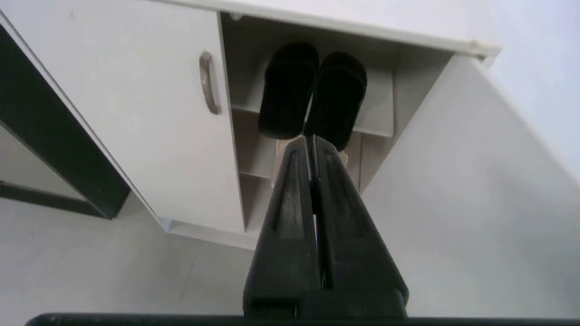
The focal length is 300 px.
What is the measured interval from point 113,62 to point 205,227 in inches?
26.99

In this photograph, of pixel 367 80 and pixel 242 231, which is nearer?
pixel 367 80

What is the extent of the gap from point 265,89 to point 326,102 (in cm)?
10.9

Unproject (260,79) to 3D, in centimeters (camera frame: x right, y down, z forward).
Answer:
(-5.3, -15.6, 55.5)

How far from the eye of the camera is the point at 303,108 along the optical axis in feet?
1.669

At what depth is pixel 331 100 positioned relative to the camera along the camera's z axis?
1.663ft

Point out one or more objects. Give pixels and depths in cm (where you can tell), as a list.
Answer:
- black slippers (312,86): 52.7 cm
- metal handle (207,81)

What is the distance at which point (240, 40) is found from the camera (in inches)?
22.94

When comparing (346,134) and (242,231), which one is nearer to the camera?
(346,134)

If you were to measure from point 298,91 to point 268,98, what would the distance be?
53 millimetres

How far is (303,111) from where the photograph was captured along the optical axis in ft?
1.668

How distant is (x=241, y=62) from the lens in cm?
57.0

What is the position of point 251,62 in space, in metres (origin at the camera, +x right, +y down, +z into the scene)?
(-0.071, -0.191, 0.569)

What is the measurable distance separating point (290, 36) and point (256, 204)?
20.13 inches

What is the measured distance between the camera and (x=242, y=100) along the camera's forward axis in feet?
1.743

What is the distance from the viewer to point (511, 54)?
20.67 inches

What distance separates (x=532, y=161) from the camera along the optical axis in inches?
10.13
